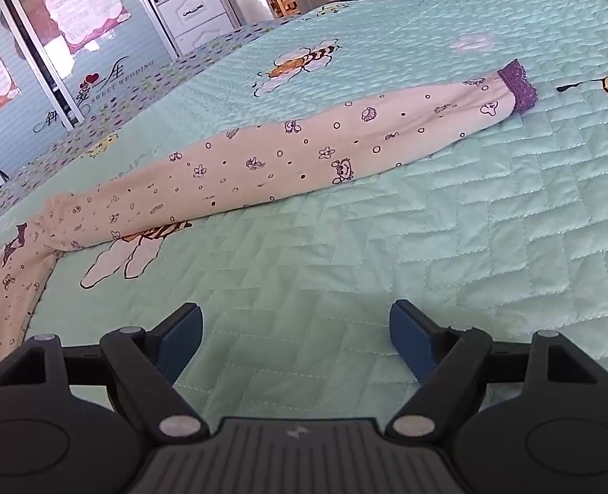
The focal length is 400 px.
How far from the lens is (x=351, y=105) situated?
0.280 metres

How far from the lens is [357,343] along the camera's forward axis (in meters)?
0.141

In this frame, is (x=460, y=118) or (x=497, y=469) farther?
(x=460, y=118)

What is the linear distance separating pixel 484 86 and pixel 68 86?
2.439 m

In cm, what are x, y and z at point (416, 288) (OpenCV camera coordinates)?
(4.3, 1.6, 14.9)

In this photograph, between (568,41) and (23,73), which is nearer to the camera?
(568,41)

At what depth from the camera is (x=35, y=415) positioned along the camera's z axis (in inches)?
2.04

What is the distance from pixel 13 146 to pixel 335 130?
2.517 m

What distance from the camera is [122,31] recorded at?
191.4cm

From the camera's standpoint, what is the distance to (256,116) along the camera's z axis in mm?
396

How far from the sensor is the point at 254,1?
3874mm

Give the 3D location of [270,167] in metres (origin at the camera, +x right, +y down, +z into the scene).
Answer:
(-0.023, -0.055, 0.270)

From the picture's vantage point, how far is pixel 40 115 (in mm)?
1931

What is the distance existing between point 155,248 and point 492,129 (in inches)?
9.10

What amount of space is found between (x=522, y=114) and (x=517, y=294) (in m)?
0.130

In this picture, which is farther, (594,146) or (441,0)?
(441,0)

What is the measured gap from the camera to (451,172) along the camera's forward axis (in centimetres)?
19.1
